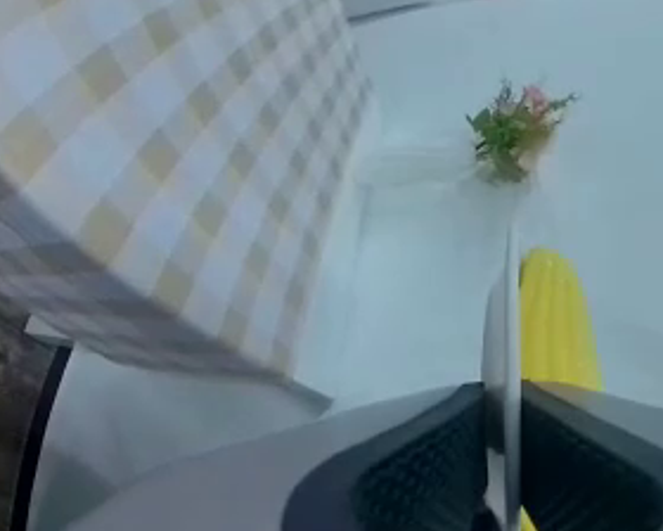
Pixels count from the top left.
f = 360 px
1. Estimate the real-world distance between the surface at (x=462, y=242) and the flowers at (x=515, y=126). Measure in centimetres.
19.5 centimetres
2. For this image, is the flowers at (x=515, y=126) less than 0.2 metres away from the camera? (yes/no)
No
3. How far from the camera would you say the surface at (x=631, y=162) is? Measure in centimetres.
44.1 centimetres
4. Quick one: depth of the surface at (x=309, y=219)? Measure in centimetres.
47.8 centimetres
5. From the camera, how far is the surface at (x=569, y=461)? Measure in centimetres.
6.9 centimetres
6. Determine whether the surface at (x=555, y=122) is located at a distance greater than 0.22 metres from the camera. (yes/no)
Yes
